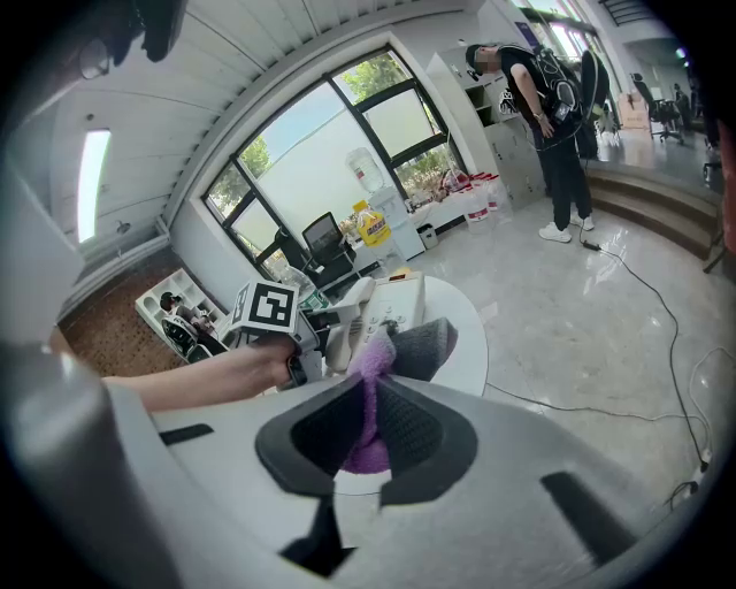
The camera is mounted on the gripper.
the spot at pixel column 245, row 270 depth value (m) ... 2.51
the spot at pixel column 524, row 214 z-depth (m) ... 1.39
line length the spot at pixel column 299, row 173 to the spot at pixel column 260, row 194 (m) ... 0.68
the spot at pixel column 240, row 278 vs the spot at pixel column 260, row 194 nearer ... spot at pixel column 260, row 194
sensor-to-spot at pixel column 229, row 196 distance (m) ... 2.12
